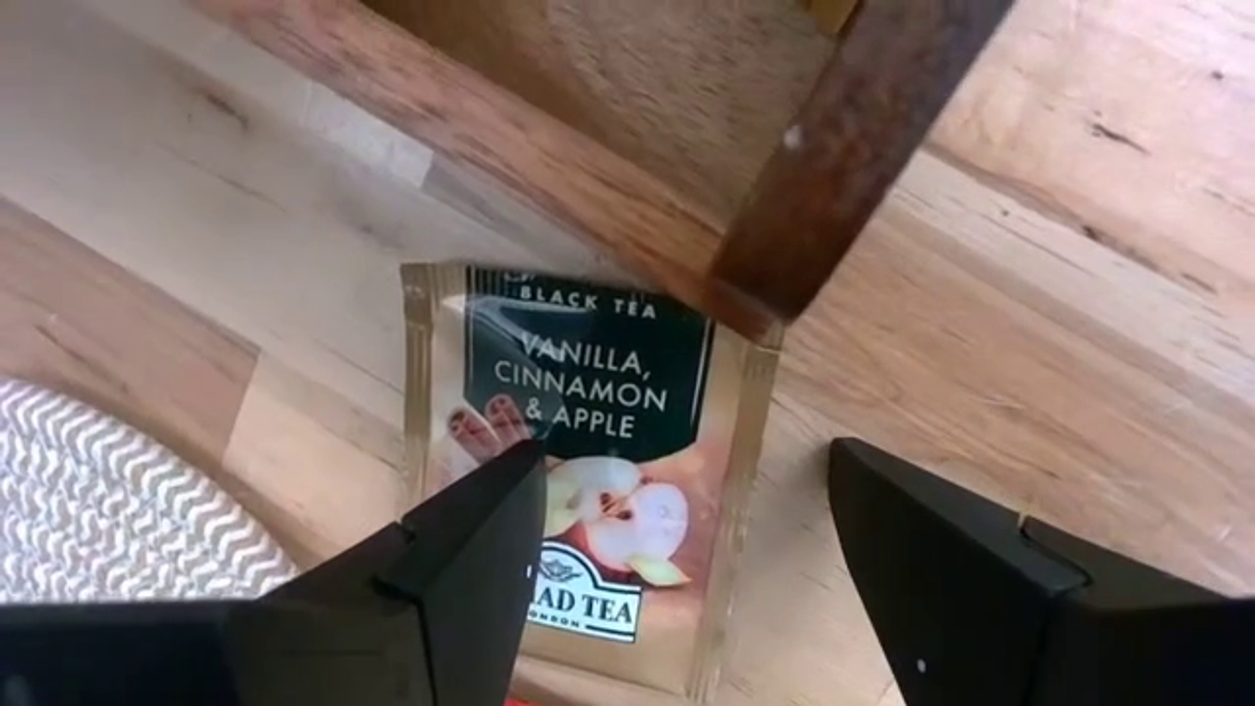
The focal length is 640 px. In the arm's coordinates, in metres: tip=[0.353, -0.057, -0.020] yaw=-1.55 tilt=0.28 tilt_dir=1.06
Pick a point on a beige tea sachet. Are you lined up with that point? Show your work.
Beige tea sachet: pixel (587, 442)
Going straight down, the gripper lands at: (700, 461)
Gap right in the picture ~ -0.016 m
Gap up in the picture ~ 0.006 m
Picture right, in the arm's axes = (cos(yaw), sin(yaw)) = (cos(-1.55), sin(-1.55)) = (0.021, -1.000)
Picture up, in the arm's axes = (-sin(yaw), cos(yaw)) = (1.000, 0.021)
Move = gap right * picture right + gap up * picture up = -0.016 * (0.021, -1.000) + 0.006 * (1.000, 0.021) = (0.006, 0.016) m
Goal = tip + move = (0.353, -0.057) + (0.006, 0.016) = (0.359, -0.041) m
Length of the move = sqrt(0.006**2 + 0.016**2) = 0.017 m
Lined up (within 0.02 m)? 0.017 < 0.02, so yes
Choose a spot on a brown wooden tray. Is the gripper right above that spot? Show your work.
Brown wooden tray: pixel (587, 159)
Going straight down, the gripper lands at: (700, 461)
Gap right in the picture ~ -0.016 m
Gap up in the picture ~ 0.049 m
Picture right, in the arm's axes = (cos(yaw), sin(yaw)) = (cos(-1.55), sin(-1.55)) = (0.021, -1.000)
Picture up, in the arm's axes = (-sin(yaw), cos(yaw)) = (1.000, 0.021)
Move = gap right * picture right + gap up * picture up = -0.016 * (0.021, -1.000) + 0.049 * (1.000, 0.021) = (0.049, 0.017) m
Goal = tip + move = (0.353, -0.057) + (0.049, 0.017) = (0.402, -0.040) m
Length of the move = sqrt(0.049**2 + 0.017**2) = 0.052 m
Lined up (within 0.02 m)? 0.052 >= 0.02, so no
